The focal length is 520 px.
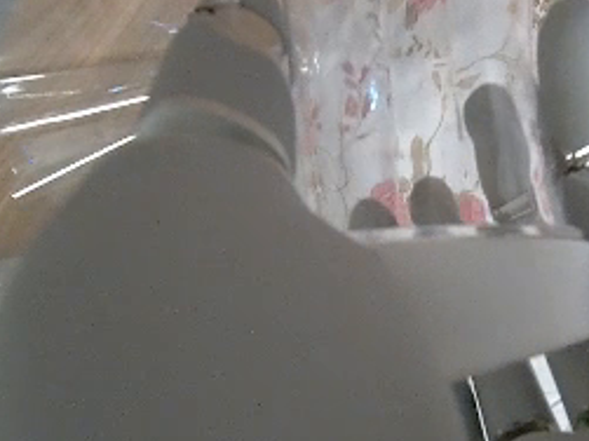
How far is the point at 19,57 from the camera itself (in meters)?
0.539

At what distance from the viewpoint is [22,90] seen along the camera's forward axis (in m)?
0.581

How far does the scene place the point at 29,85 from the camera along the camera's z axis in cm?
58.1

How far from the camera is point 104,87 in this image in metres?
0.621
